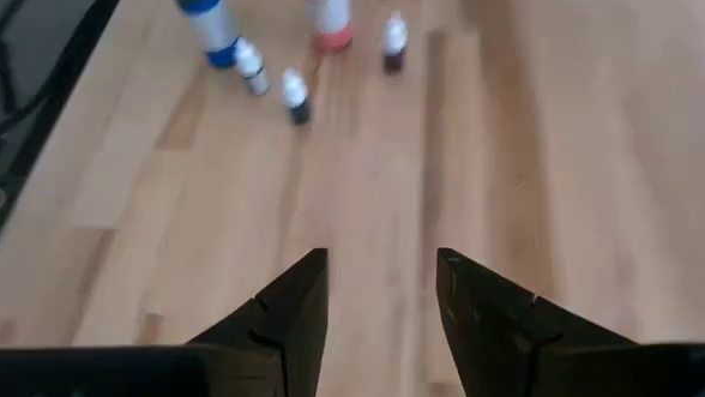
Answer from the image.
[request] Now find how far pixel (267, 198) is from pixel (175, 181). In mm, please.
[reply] about 76 mm
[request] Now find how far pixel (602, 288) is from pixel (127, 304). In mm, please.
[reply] about 303 mm
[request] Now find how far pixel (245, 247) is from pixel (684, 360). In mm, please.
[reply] about 254 mm
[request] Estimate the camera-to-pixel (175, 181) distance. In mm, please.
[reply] about 295 mm
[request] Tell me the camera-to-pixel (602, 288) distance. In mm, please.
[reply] about 235 mm
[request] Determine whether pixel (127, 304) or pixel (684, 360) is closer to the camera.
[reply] pixel (684, 360)
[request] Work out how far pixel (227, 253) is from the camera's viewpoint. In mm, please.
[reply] about 265 mm
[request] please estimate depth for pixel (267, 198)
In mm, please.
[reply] about 282 mm
